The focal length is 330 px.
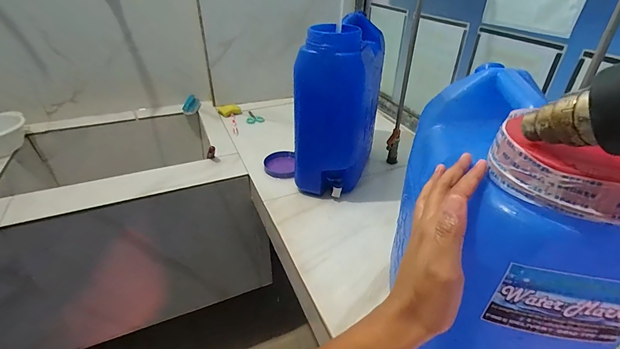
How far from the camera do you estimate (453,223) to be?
8.95 inches

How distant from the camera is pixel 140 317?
1080 mm

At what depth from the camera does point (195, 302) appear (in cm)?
113.4

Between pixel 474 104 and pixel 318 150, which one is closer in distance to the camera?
pixel 474 104

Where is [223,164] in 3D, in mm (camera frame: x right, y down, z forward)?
(-266, -30, 1010)

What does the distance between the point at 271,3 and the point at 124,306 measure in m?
1.199

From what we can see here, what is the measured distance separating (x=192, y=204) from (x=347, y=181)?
0.442 metres

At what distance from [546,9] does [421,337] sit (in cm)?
83.0

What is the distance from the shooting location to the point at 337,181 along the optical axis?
0.830 meters

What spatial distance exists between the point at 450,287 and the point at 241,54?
50.60 inches

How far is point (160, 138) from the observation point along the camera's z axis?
1350 mm

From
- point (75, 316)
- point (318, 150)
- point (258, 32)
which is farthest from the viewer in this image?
point (258, 32)

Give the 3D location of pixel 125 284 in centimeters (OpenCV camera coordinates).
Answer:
(-56.8, 34.0, 101.6)

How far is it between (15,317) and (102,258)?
27.5 cm

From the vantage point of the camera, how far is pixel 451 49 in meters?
0.935

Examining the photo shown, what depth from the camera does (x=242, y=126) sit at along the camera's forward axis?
120.0cm

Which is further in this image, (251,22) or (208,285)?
(251,22)

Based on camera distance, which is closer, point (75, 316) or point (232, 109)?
point (75, 316)

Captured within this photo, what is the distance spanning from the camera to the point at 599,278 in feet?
0.782

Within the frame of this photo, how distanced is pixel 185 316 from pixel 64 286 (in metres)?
0.376

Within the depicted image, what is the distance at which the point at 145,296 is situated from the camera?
105.7cm

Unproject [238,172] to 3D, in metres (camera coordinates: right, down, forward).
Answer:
(-0.215, -0.007, 0.989)

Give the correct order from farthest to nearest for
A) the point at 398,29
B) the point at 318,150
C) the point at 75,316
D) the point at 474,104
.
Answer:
1. the point at 398,29
2. the point at 75,316
3. the point at 318,150
4. the point at 474,104
